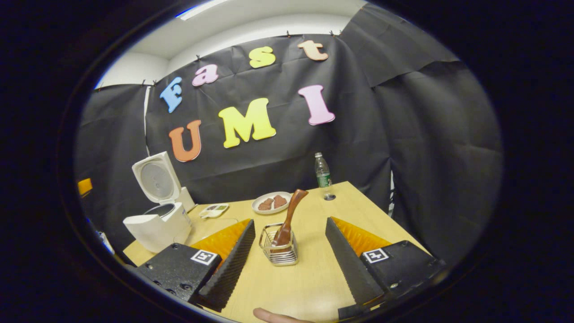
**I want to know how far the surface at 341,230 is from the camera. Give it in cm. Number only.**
11.2

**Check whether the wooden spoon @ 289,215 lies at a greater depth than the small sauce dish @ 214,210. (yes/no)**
No.

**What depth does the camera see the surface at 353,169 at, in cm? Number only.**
85.9

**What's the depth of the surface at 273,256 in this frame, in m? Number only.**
0.264

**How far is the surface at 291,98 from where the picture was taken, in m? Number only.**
0.822

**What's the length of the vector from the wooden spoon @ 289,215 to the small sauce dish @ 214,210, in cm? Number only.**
57.3

